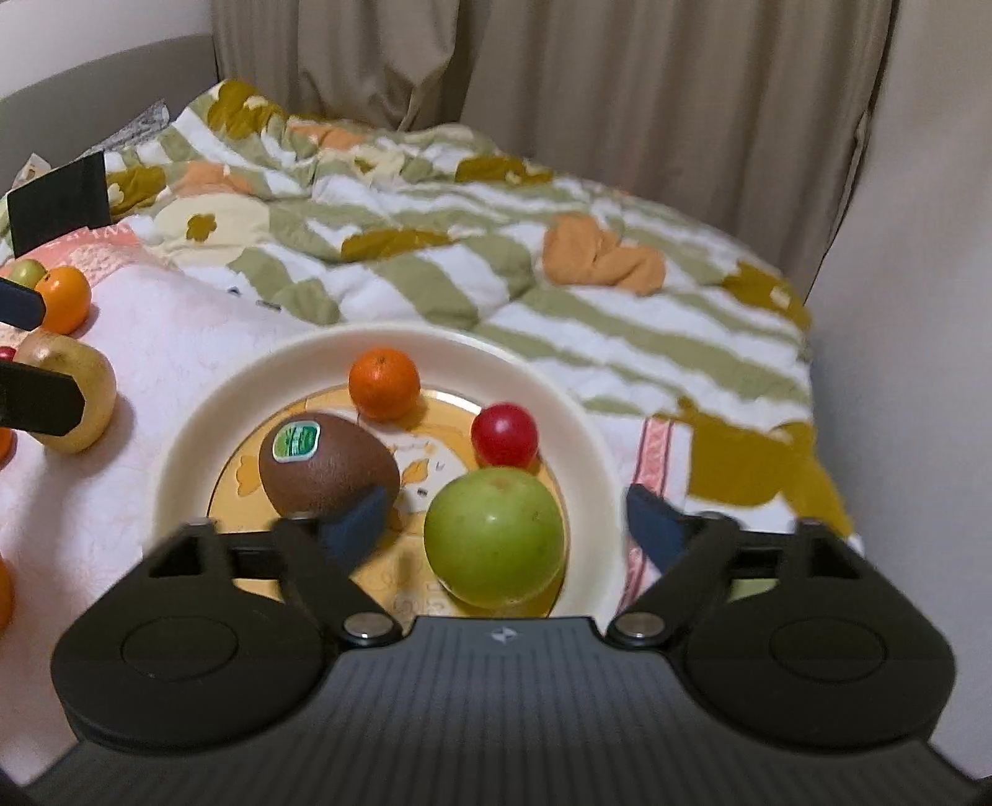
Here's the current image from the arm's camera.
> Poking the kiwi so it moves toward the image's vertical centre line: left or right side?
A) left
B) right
A) left
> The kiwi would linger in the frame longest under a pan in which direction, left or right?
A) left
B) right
A) left
